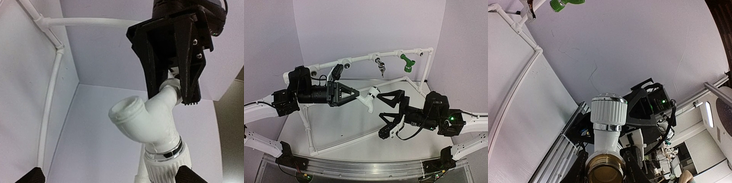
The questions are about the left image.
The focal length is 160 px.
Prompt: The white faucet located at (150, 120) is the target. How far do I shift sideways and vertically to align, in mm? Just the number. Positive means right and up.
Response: (21, 37)

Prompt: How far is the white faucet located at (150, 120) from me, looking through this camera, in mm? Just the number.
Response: 87

